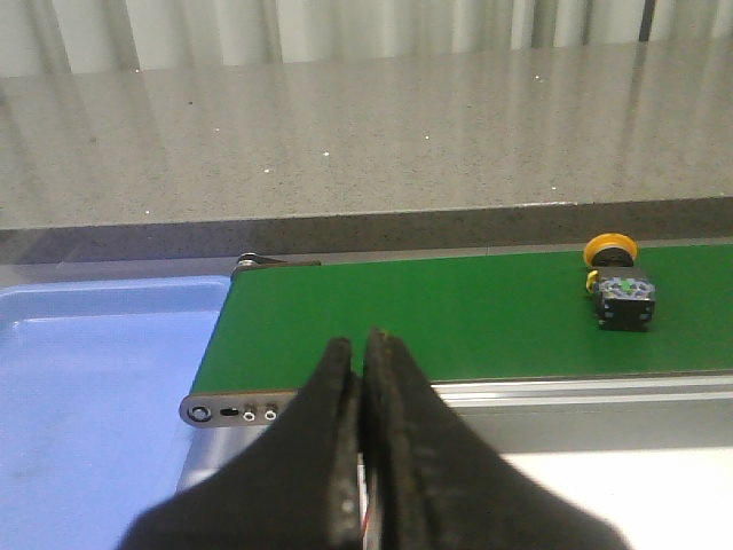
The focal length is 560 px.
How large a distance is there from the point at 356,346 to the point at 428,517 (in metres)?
0.35

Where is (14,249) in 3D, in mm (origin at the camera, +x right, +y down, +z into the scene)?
(-344, 0, 552)

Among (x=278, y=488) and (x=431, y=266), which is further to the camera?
(x=431, y=266)

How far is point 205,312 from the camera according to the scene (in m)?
0.56

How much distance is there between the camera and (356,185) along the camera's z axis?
577 millimetres

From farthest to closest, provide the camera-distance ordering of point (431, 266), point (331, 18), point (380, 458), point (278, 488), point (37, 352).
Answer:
1. point (331, 18)
2. point (37, 352)
3. point (431, 266)
4. point (380, 458)
5. point (278, 488)

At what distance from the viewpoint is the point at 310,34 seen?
3.474 feet

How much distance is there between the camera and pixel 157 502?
34.7cm

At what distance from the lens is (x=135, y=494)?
385 millimetres

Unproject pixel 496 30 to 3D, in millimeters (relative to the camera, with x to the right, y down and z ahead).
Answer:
(241, -409, 1056)

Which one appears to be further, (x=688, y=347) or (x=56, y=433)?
(x=56, y=433)

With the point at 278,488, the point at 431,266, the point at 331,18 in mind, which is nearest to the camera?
the point at 278,488

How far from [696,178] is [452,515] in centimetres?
57.6

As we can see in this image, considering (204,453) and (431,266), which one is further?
(431,266)

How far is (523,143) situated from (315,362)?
15.30 inches

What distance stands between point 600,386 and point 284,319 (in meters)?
0.23

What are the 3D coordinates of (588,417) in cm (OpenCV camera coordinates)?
(16.4, 12.5, 42.0)

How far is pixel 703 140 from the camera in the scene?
2.039 ft

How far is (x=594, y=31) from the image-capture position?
105.7cm

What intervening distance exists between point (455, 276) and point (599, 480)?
177 millimetres

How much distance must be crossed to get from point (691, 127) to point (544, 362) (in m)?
0.44

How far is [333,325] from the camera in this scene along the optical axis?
1.386 ft

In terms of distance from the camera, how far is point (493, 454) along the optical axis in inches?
2.95
